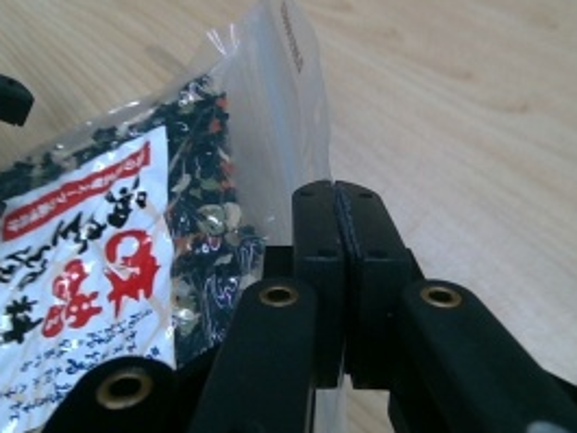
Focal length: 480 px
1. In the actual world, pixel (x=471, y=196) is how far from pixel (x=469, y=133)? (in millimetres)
35 mm
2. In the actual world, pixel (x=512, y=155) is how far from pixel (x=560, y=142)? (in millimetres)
23 mm
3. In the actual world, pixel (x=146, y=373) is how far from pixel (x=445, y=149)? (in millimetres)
190 mm
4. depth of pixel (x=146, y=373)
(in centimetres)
6.1 cm
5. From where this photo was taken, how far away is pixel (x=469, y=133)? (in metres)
0.222 m
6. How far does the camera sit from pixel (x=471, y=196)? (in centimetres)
20.6 cm
